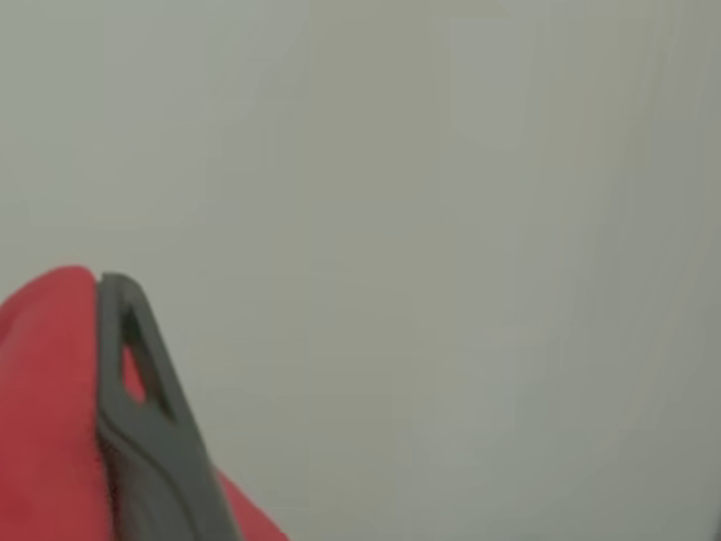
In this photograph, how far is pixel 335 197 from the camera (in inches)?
22.91

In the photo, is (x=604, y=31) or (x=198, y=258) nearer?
(x=198, y=258)

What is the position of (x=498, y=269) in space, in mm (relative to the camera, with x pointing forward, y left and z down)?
(707, -105, -1)

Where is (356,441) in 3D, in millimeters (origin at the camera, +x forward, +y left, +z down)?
(647, 6, 134)

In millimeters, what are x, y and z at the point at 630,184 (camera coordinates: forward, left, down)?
(807, -230, -78)

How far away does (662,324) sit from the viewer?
89.6 cm

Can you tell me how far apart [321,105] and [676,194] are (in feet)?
1.43

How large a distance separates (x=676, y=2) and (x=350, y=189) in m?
0.38

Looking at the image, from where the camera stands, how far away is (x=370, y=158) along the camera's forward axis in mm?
595

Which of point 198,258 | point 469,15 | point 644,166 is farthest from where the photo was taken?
point 644,166

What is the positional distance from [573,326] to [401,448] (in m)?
0.21

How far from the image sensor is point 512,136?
2.241ft

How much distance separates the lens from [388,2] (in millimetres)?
576

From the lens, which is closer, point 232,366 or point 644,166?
point 232,366

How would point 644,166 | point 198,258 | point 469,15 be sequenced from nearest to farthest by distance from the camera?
point 198,258, point 469,15, point 644,166

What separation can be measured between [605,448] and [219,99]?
0.57m

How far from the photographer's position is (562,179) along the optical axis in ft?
2.42

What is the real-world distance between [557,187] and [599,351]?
0.598ft

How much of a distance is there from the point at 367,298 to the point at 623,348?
0.34 metres

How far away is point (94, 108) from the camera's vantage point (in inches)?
17.48

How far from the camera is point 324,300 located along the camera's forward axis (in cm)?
59.5

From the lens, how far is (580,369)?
0.81m
